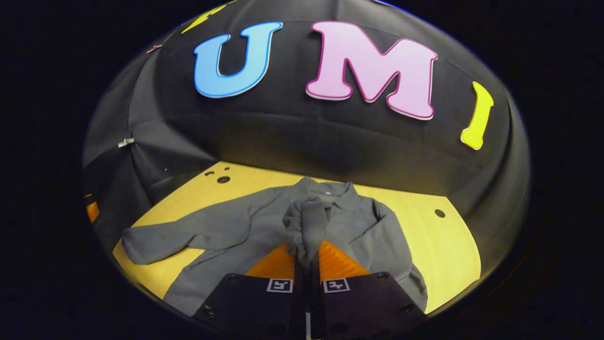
1. What depth does the camera see the grey garment located at x=235, y=236 at?
Roughly 295mm.
2. Quick one: the spot at pixel x=398, y=85 nearer the lens than the spot at pixel x=357, y=207?
yes
3. For the spot at pixel x=179, y=144 and the spot at pixel x=205, y=106, which is farther from the camera?
I think the spot at pixel x=179, y=144.
